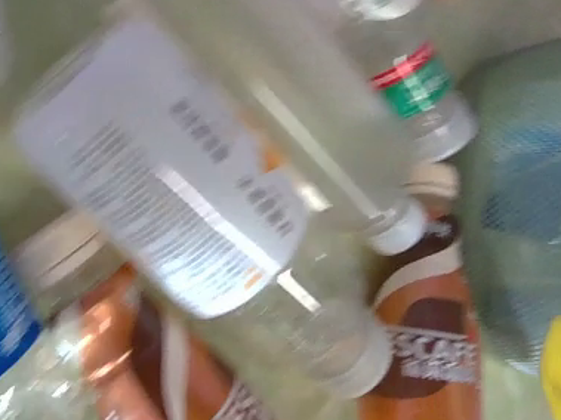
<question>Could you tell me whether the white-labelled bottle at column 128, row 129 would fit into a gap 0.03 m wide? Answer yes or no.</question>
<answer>no</answer>
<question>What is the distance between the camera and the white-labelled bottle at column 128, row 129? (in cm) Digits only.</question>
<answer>18.5</answer>
